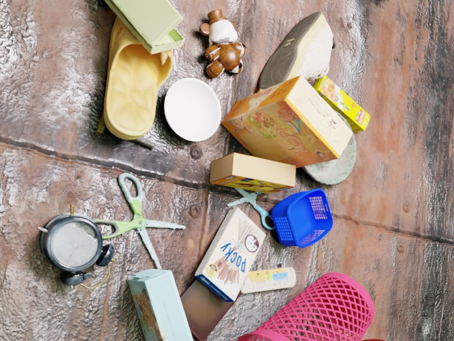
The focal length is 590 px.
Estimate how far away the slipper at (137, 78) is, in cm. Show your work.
Edge pixels: (130, 31), (115, 136)
Actual size across the view ~ 17.2 cm
Size in pixels = sqrt((130 - 115)**2 + (136 - 31)**2) = 106 px
Depth = focal length * actual size / size in pixels = 590 * 17.2 / 106 = 95.7 cm
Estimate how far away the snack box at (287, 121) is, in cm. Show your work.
Edge pixels: (259, 90), (328, 161)
Actual size across the view ~ 17.5 cm
Size in pixels = sqrt((328 - 259)**2 + (161 - 90)**2) = 99 px
Depth = focal length * actual size / size in pixels = 590 * 17.5 / 99 = 104.3 cm
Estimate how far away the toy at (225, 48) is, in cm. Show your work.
Edge pixels: (219, 9), (228, 72)
Actual size across the view ~ 11.7 cm
Size in pixels = sqrt((228 - 219)**2 + (72 - 9)**2) = 64 px
Depth = focal length * actual size / size in pixels = 590 * 11.7 / 64 = 107.9 cm
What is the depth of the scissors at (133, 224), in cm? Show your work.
Edge pixels: (119, 186), (186, 227)
Actual size across the view ~ 12.8 cm
Size in pixels = sqrt((186 - 119)**2 + (227 - 186)**2) = 79 px
Depth = focal length * actual size / size in pixels = 590 * 12.8 / 79 = 95.6 cm
